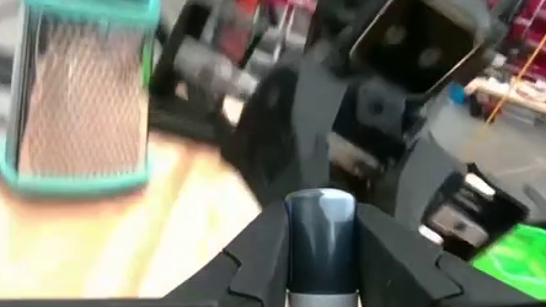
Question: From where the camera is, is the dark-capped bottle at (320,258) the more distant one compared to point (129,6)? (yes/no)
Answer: No

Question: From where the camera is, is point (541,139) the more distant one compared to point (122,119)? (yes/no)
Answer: Yes

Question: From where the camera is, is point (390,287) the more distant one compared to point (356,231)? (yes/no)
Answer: No

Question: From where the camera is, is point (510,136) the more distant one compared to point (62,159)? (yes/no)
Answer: Yes

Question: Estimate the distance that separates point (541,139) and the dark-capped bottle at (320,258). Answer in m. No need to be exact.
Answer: 4.51 meters

